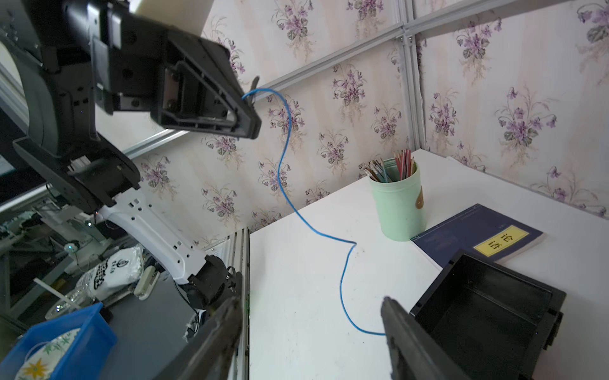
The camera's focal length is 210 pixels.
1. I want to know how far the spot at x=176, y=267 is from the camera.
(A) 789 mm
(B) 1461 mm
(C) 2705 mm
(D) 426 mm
(D) 426 mm
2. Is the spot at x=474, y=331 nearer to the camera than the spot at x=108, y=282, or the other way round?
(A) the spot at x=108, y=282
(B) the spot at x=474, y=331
(B) the spot at x=474, y=331
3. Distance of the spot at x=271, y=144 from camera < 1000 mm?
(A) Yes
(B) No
(A) Yes
